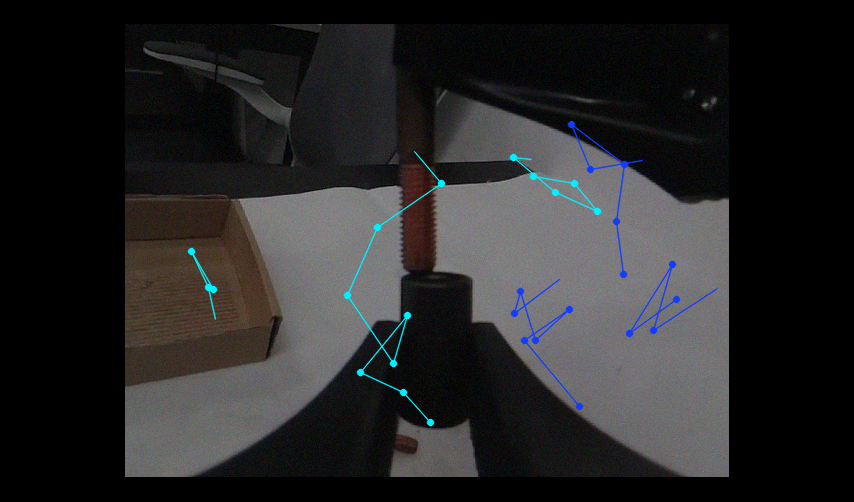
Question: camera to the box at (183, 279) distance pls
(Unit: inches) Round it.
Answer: around 14 inches

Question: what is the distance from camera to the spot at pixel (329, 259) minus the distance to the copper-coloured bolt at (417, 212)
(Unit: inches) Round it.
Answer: around 13 inches

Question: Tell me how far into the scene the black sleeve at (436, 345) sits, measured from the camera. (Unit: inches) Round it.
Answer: around 4 inches

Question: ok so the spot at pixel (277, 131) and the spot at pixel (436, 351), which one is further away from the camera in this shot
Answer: the spot at pixel (277, 131)

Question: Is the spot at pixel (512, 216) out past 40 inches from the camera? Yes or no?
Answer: no

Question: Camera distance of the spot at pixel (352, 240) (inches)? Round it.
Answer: around 19 inches

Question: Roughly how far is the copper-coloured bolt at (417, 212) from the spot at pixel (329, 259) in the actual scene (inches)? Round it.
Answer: around 13 inches

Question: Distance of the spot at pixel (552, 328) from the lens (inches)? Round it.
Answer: around 18 inches

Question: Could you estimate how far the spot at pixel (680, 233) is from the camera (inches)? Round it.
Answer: around 26 inches

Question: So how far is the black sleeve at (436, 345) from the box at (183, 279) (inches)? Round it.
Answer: around 13 inches

